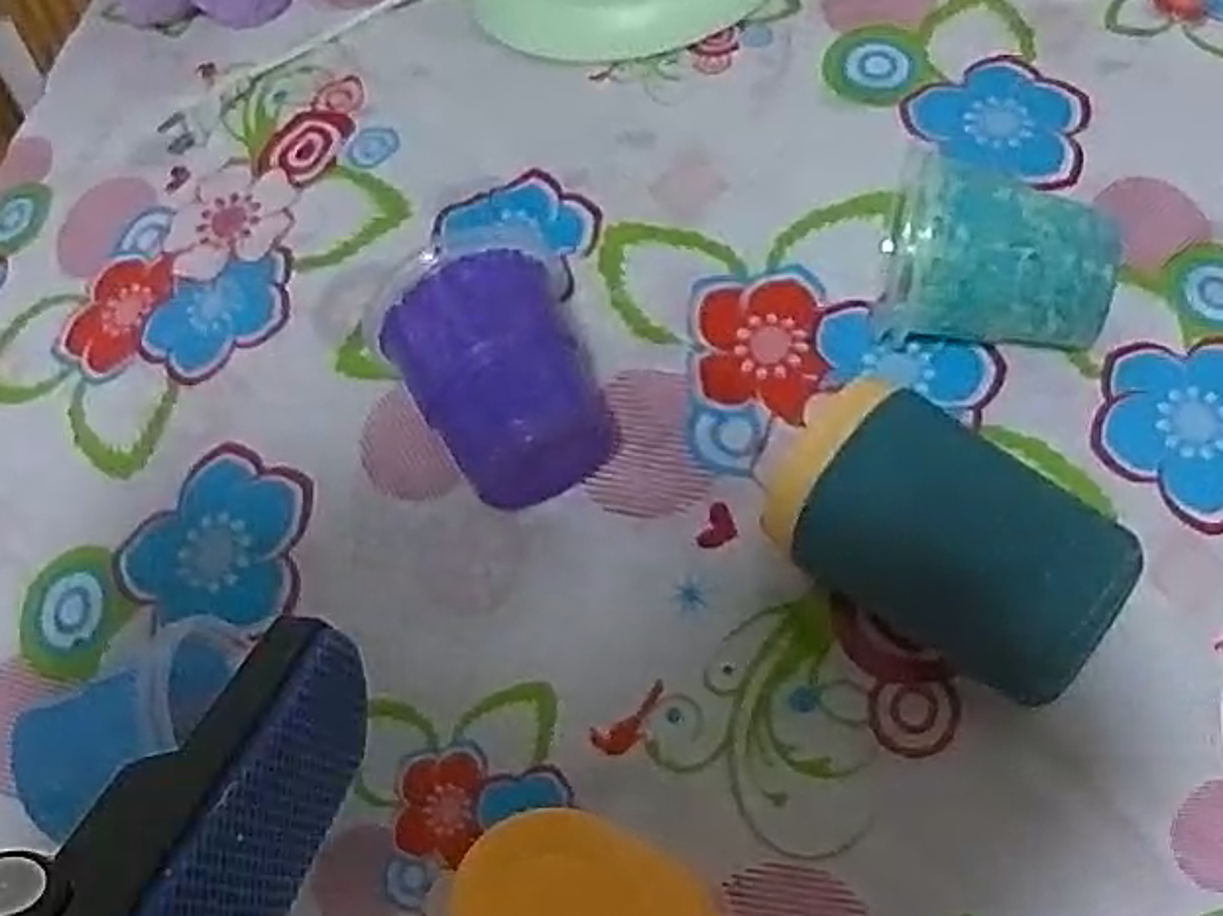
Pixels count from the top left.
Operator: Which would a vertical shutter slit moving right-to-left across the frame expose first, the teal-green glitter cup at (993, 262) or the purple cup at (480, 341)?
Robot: The teal-green glitter cup.
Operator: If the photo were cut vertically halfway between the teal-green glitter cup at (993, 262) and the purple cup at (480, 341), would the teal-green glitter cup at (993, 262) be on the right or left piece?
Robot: Right.
